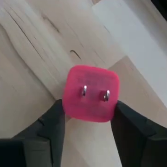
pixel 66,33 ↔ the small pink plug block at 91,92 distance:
6.8 cm
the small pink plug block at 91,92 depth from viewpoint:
9.2 cm
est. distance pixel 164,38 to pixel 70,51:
9.0 cm
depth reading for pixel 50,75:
13.0 cm
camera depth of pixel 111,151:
13.3 cm
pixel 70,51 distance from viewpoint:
13.3 cm
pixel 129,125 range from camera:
7.7 cm
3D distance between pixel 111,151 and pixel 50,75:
8.5 cm
